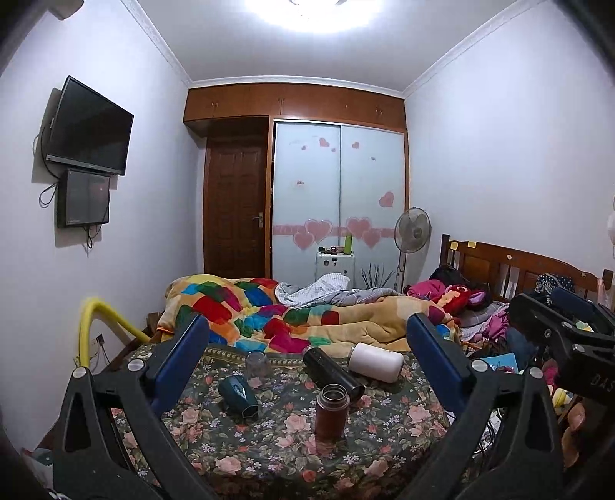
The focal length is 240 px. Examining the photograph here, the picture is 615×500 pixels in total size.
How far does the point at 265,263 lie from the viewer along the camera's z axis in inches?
93.12

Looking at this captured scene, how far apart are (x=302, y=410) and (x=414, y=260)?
2204 millimetres

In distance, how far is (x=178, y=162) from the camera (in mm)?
2161

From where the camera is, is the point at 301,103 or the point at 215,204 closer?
the point at 301,103

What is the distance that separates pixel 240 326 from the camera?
3.150 feet

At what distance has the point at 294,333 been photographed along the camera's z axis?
93.2 centimetres

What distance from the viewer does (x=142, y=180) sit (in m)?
1.495

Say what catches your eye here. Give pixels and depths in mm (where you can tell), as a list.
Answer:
- yellow pipe [85,327]
- white cup [377,362]: 511 mm
- black flask [332,374]: 489 mm
- teal cup [238,394]: 409 mm
- patchwork quilt [292,315]: 1067 mm
- red-brown cup [331,411]: 330 mm

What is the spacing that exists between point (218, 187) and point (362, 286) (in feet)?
6.990

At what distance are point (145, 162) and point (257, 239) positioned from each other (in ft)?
5.589

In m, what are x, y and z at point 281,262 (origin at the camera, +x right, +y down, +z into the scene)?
(-0.275, 0.150, 2.427)

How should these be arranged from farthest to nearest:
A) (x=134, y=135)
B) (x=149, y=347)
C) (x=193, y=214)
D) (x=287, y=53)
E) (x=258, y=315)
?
(x=193, y=214) > (x=287, y=53) > (x=134, y=135) > (x=258, y=315) > (x=149, y=347)

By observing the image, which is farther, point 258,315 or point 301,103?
point 301,103

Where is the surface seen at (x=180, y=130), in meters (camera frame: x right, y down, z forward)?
(-1.378, -1.260, 2.055)

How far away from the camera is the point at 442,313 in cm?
93.0

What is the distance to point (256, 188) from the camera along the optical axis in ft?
9.394

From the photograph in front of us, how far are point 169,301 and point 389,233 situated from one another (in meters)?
2.184

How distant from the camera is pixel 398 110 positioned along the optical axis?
2.285 meters
